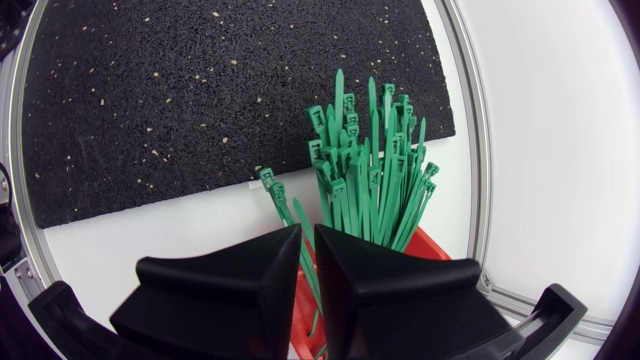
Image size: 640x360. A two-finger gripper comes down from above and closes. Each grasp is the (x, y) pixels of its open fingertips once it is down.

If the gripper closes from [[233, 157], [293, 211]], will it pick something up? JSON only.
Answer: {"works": true}

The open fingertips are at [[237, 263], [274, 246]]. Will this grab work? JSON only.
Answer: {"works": false, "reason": "misses"}

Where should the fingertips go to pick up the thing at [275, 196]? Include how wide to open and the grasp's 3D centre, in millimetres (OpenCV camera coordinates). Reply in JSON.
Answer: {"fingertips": [[246, 196], [286, 176]], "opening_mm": 33, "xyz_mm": [-32, 12, 162]}

